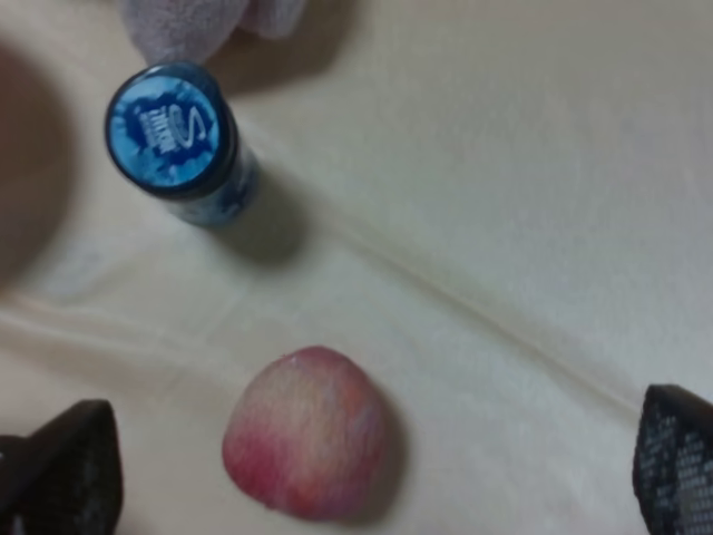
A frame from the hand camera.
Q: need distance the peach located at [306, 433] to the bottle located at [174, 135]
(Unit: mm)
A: Just about 125 mm.
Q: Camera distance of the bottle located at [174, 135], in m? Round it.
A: 0.25 m, roughly.
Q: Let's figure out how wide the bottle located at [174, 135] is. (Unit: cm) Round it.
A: I'd estimate 5 cm.
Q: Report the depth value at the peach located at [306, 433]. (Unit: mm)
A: The peach located at [306, 433] sits about 264 mm away.
